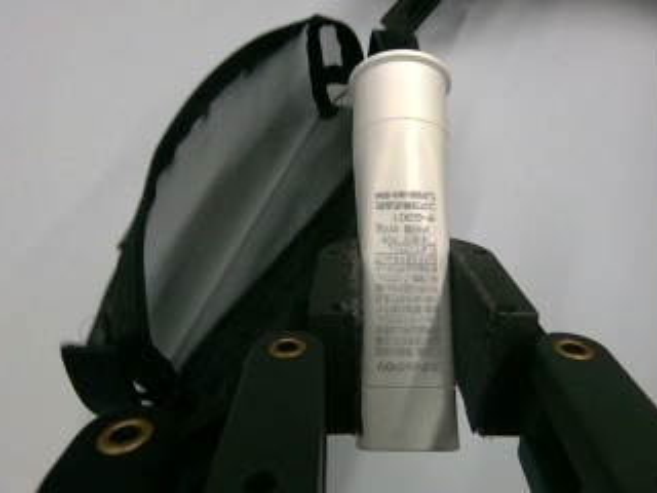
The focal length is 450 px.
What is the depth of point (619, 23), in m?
0.33
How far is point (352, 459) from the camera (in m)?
0.18
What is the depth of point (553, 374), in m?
0.07
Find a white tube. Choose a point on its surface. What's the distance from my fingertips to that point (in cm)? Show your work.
Where the fingertips would meet: at (401, 276), depth ≈ 11.4 cm
White tube: at (405, 247), depth ≈ 10.4 cm
Forward = object depth - fingertip depth = 10.4 - 11.4 = -1.0 cm
Right of the fingertips ≈ 0.0 cm
Down from the fingertips ≈ -0.7 cm
Straight-line distance = √(forward² + right² + down²) = √((-1.0)² + 0.0² + (-0.7)²) = 1.2 cm
